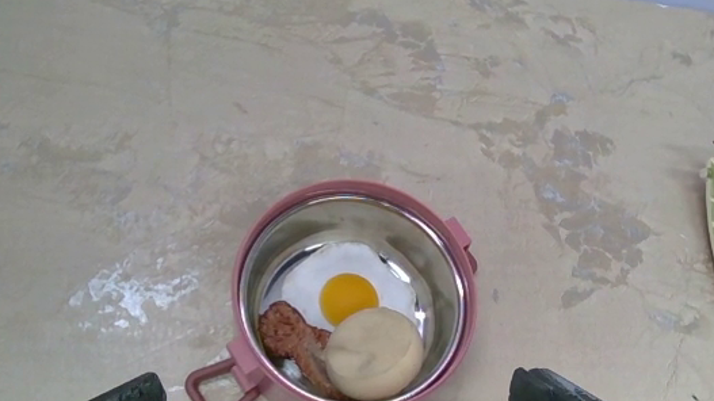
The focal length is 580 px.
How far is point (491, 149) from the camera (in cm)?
48.0
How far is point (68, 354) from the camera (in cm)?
35.4
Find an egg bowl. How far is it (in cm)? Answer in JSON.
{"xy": [339, 210], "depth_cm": 37.7}
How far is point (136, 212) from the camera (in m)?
0.397
